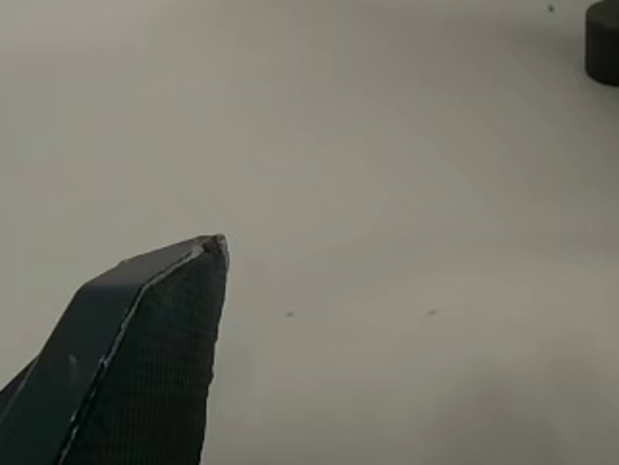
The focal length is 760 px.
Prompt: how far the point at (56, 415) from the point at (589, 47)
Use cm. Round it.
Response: approx 20 cm

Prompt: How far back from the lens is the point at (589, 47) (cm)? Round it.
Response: The depth is 22 cm.

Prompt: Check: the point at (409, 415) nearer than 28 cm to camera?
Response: Yes.

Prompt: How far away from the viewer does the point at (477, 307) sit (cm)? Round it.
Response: 15 cm or so.

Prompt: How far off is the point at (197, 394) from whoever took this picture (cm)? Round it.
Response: Looks like 9 cm.

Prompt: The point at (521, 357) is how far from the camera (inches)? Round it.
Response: Looks like 5 in.

